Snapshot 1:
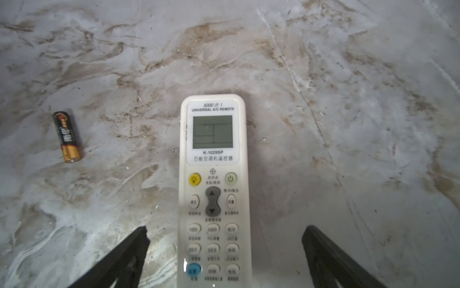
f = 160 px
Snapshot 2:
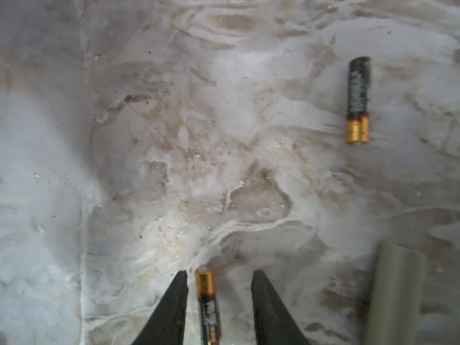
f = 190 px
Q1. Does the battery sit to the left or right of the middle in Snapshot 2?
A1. Right.

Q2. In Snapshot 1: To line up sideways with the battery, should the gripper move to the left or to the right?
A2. Left.

